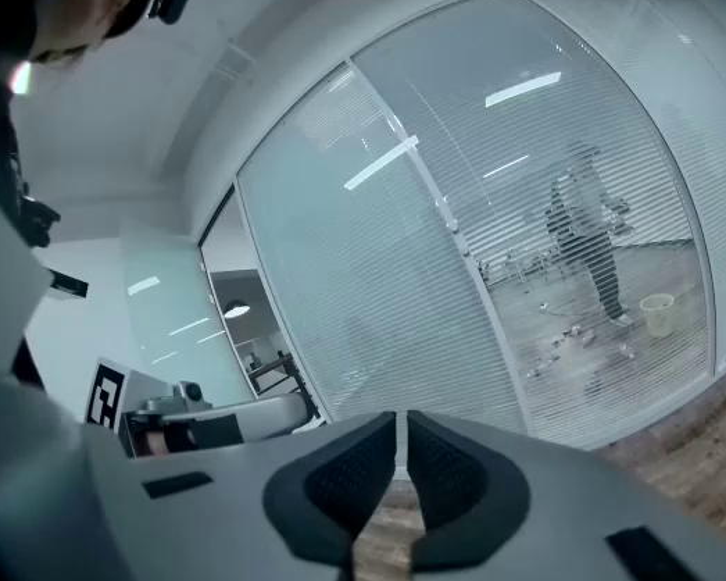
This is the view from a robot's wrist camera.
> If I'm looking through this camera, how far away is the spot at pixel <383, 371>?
1004 mm from the camera.
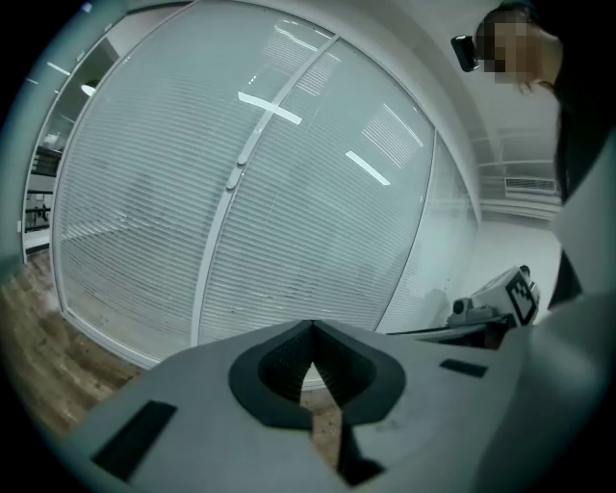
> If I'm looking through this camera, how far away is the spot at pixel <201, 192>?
468 mm from the camera.
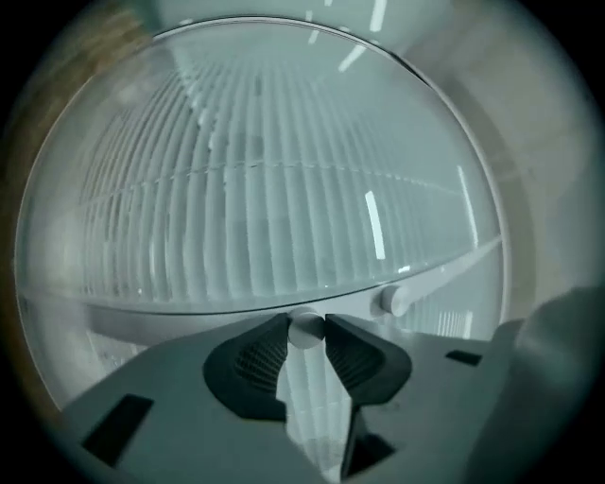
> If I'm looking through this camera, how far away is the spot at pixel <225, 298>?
130 mm from the camera.
